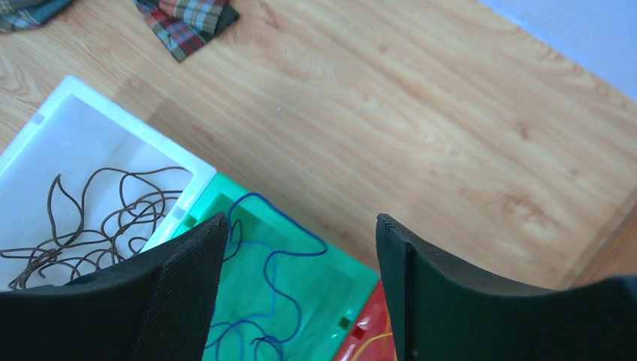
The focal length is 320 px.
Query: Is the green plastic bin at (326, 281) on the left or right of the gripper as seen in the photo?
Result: Confirmed: right.
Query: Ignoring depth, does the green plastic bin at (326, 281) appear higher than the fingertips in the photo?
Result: No.
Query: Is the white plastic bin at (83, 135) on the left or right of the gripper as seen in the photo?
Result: Confirmed: left.
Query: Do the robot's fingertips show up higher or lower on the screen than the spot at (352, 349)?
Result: In the picture, the robot's fingertips appear higher than the spot at (352, 349).
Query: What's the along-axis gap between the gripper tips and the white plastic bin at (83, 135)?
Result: 9.4 cm in the pointing direction.
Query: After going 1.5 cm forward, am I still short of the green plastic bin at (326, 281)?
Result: yes
